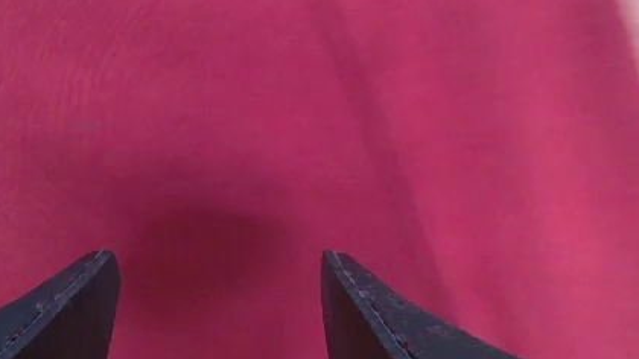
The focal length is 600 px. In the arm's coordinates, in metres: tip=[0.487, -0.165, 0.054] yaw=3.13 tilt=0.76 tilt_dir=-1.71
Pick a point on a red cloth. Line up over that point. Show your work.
Red cloth: at (215, 54)
Spot straight below the gripper: (211, 243)
Error right in the picture ~ 0.001 m
Error up in the picture ~ 0.053 m
Picture right, in the arm's axes = (cos(yaw), sin(yaw)) = (cos(3.13), sin(3.13)) = (-1.000, 0.012)
Picture up, in the arm's axes = (-sin(yaw), cos(yaw)) = (-0.012, -1.000)
Move = error right * picture right + error up * picture up = 0.001 * (-1.000, 0.012) + 0.053 * (-0.012, -1.000) = (-0.002, -0.053) m
Target = tip + move = (0.487, -0.165) + (-0.002, -0.053) = (0.485, -0.218) m
Distance to move = sqrt((-0.002)**2 + (-0.053)**2) = 0.053 m
Lined up before moving (within 0.02 m)? 0.053 >= 0.02, so no
